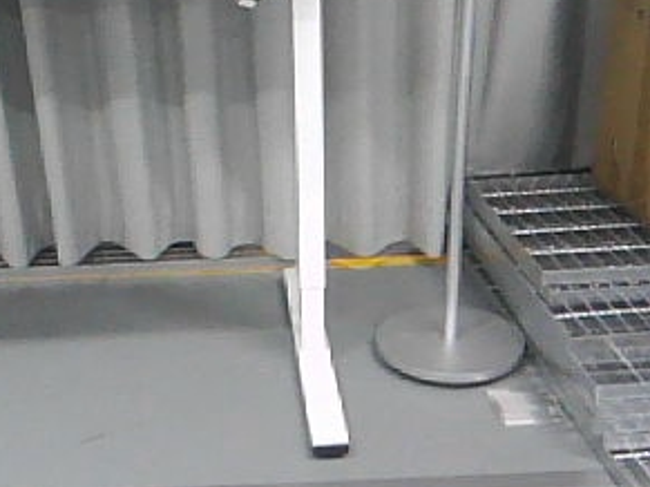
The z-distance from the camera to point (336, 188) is 2.41 meters.
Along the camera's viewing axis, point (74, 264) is 2.36 meters out.
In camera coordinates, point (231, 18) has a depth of 2.20 meters.
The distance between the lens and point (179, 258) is 2.39 meters.
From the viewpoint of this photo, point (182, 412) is 1.87 meters away.
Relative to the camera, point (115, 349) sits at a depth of 2.08 meters.
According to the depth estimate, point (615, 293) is 1.90 meters from the camera.
